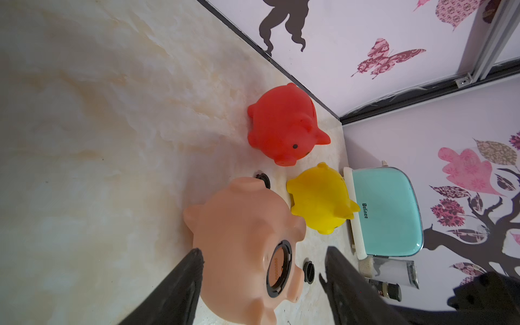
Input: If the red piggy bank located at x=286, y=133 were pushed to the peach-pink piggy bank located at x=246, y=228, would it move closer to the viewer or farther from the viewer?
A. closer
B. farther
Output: A. closer
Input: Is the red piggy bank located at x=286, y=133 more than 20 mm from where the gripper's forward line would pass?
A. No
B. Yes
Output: B. Yes
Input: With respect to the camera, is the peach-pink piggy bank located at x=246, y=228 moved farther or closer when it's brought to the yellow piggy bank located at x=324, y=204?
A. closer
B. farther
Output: B. farther
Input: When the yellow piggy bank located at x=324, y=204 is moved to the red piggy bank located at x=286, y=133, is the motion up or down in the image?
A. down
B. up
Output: B. up
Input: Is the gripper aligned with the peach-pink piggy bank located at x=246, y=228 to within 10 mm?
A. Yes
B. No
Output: B. No
